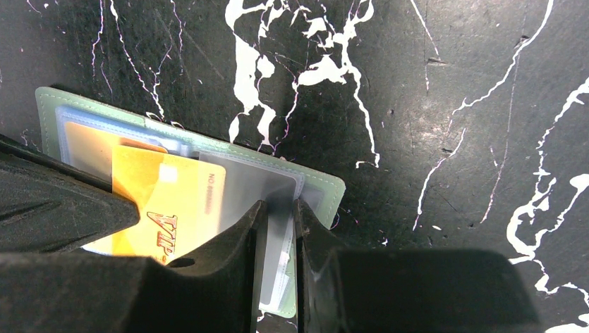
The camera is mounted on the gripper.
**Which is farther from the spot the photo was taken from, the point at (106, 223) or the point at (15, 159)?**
point at (106, 223)

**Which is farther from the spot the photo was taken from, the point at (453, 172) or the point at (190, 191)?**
point at (190, 191)

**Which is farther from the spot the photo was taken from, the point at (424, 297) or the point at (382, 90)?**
point at (382, 90)

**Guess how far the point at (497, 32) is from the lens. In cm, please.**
10.4

